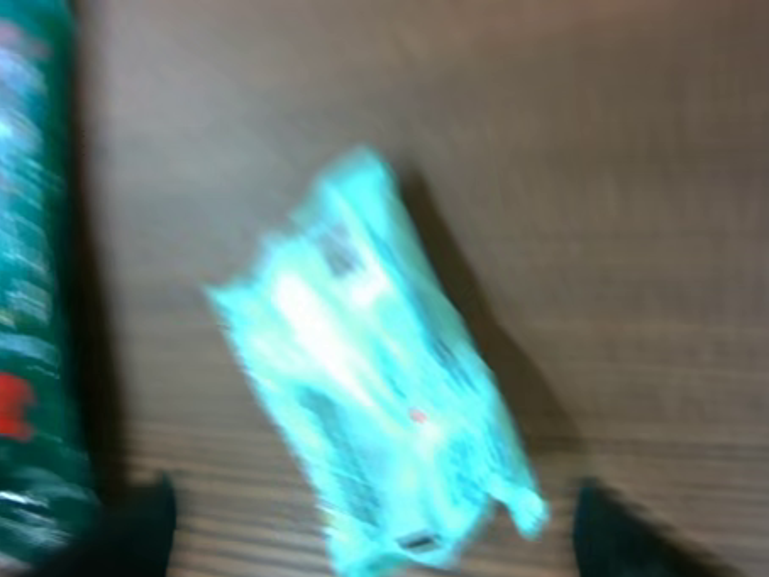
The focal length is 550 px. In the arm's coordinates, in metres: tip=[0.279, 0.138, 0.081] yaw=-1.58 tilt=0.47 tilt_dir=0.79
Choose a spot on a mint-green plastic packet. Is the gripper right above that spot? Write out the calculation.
Mint-green plastic packet: at (370, 378)
Spot straight below the gripper: (458, 399)
Gap right in the picture ≈ -0.027 m
Gap up in the picture ≈ 0.004 m
Picture right, in the arm's axes = (cos(yaw), sin(yaw)) = (cos(-1.58), sin(-1.58)) = (-0.009, -1.000)
Picture up, in the arm's axes = (-sin(yaw), cos(yaw)) = (1.000, -0.009)
Move = gap right × picture right + gap up × picture up = -0.027 × (-0.009, -1.000) + 0.004 × (1.000, -0.009) = (0.004, 0.027) m
New position = tip + move = (0.279, 0.138) + (0.004, 0.027) = (0.283, 0.165) m
Length of the move = √(0.004² + 0.027²) = 0.027 m
Lined up (within 0.02 m)? 0.027 ≥ 0.02, so no
